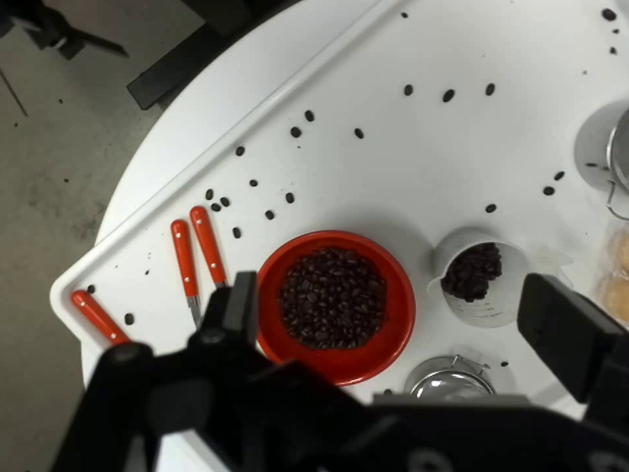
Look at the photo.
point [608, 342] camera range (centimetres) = 12.5
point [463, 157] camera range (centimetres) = 49.9
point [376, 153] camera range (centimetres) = 50.4
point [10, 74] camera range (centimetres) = 131.2
